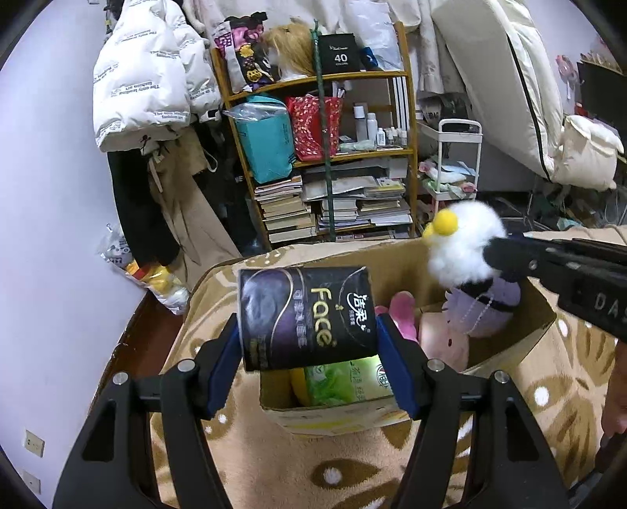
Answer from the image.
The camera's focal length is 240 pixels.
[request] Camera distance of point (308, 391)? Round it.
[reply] 0.17 m
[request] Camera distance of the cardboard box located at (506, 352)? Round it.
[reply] 0.12 m
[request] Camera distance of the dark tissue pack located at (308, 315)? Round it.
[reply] 0.10 m
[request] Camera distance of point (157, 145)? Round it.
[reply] 0.64 m
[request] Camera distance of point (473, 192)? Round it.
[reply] 0.75 m
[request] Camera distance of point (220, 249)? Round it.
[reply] 0.98 m
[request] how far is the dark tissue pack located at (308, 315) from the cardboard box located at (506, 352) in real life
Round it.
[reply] 0.15 m
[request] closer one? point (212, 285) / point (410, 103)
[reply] point (212, 285)
